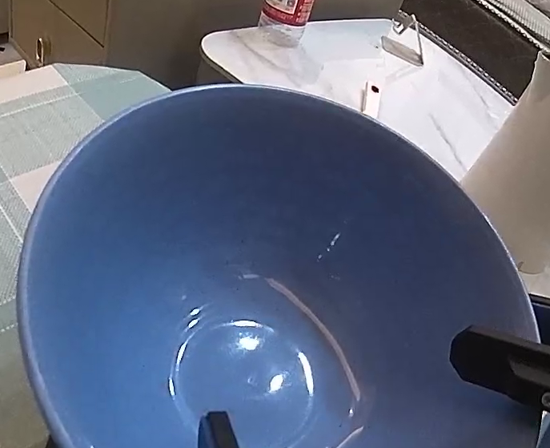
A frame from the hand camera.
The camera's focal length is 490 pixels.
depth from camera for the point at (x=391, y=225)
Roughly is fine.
20 cm

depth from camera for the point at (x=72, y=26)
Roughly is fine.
67 cm

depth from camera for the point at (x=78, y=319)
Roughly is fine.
12 cm

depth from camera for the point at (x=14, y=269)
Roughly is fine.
21 cm

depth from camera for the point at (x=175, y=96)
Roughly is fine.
16 cm

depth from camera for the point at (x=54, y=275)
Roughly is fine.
12 cm

